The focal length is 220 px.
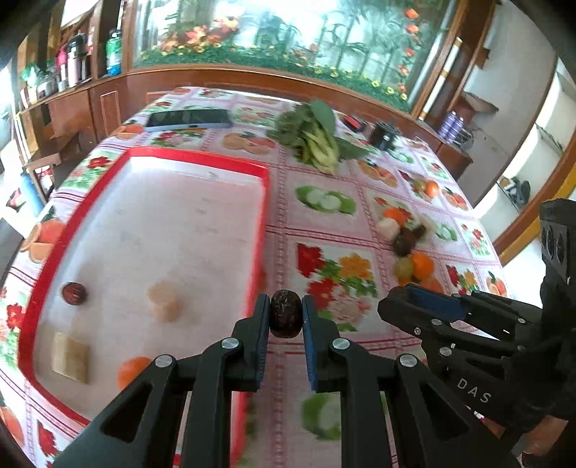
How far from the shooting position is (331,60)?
91.7 cm

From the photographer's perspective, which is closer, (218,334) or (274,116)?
(218,334)

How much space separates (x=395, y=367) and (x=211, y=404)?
6.2 cm

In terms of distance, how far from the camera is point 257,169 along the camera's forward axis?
0.840ft

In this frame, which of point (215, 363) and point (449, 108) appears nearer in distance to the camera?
point (215, 363)

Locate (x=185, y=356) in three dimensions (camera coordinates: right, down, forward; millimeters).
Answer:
(-76, 85, 140)

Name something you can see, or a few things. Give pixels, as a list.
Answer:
- red-rimmed white tray (261, 202)

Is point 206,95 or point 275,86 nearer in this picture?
point 206,95

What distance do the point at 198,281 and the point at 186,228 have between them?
62 mm

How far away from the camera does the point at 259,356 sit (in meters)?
0.073

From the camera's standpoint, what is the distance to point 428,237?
0.950 ft

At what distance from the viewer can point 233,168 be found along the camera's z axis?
0.848 ft

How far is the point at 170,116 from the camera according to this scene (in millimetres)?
330

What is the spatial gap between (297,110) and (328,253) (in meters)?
0.326

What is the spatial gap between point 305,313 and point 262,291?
0.316 ft

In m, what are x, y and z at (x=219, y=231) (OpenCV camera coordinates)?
(-0.066, -0.012, 0.216)

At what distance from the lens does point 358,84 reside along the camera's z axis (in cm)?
101.3

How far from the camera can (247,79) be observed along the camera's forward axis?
923 millimetres
